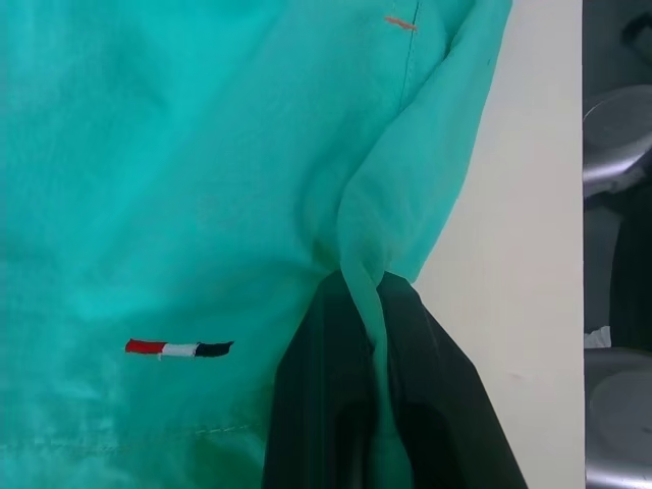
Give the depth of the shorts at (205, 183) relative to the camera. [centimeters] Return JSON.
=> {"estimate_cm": 10.0}
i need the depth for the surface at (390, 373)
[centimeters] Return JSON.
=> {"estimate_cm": 6.2}
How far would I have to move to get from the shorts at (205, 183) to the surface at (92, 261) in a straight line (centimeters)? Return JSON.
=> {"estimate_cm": 3.3}
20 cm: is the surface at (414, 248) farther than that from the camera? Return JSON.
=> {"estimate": false}
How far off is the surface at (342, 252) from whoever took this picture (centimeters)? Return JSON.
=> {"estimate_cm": 8.0}
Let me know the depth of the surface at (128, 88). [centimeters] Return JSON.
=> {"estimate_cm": 11.1}
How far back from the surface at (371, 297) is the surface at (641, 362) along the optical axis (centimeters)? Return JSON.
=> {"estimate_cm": 17.8}
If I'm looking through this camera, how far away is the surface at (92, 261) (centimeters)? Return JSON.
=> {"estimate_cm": 9.5}
